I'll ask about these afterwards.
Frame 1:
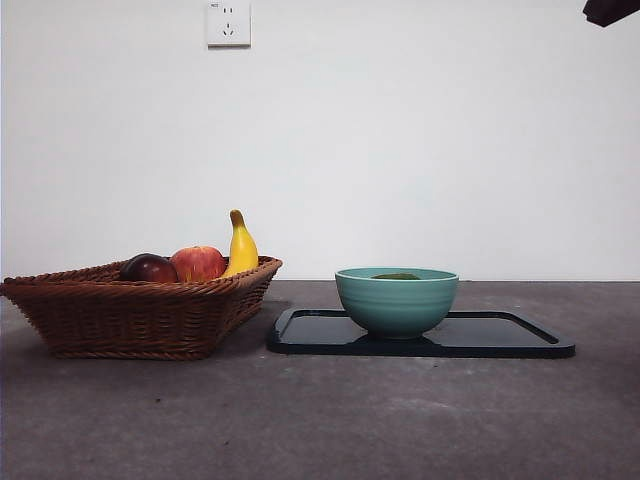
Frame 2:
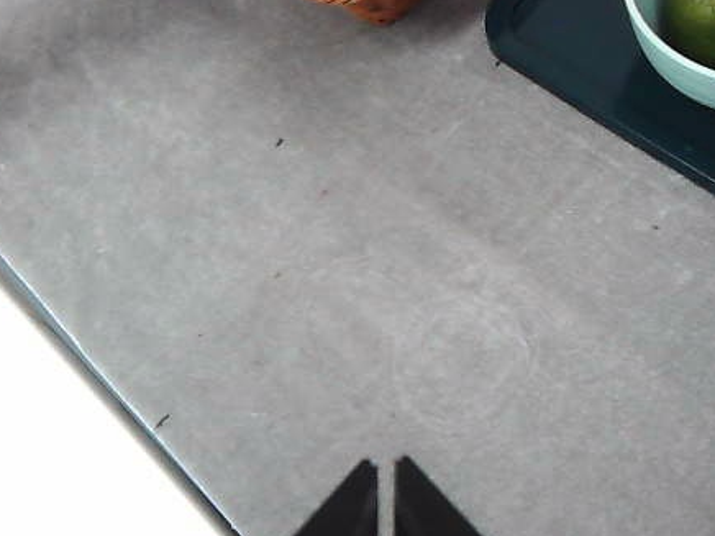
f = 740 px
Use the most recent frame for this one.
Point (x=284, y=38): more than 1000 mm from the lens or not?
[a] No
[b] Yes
a
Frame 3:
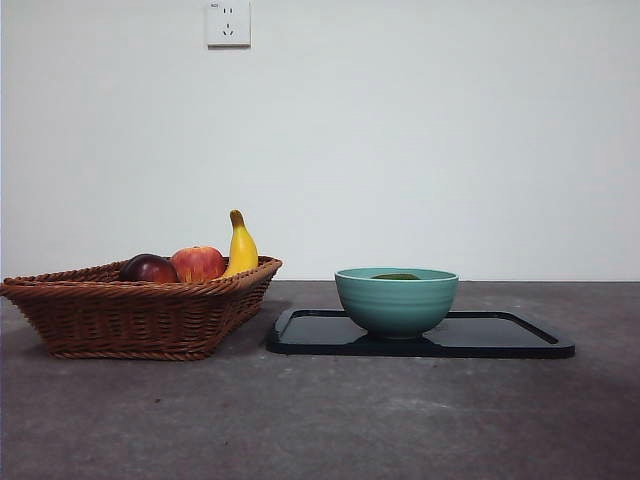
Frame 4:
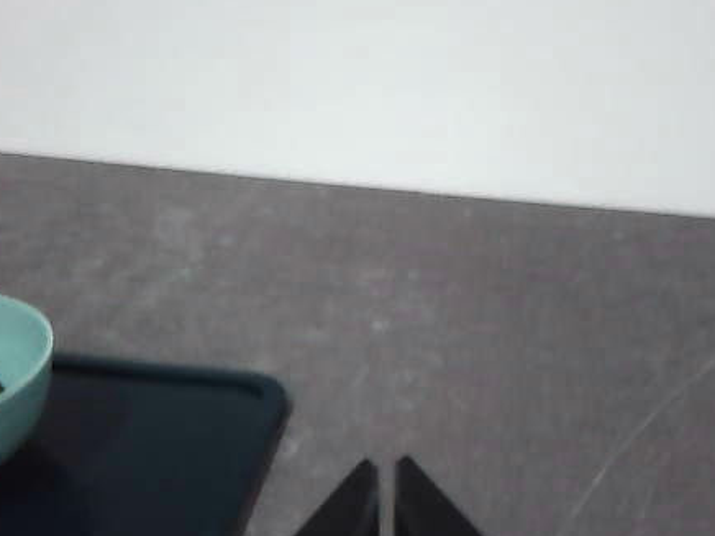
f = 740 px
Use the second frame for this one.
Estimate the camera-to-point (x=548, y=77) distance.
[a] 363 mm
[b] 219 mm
a
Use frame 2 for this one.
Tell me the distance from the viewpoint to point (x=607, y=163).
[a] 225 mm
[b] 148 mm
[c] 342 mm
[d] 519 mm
c
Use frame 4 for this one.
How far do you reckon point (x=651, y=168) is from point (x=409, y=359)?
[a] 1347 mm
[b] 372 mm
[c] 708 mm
b
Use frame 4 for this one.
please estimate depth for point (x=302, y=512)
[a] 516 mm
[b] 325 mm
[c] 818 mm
b
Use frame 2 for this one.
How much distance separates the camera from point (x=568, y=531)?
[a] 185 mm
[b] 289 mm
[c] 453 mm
b
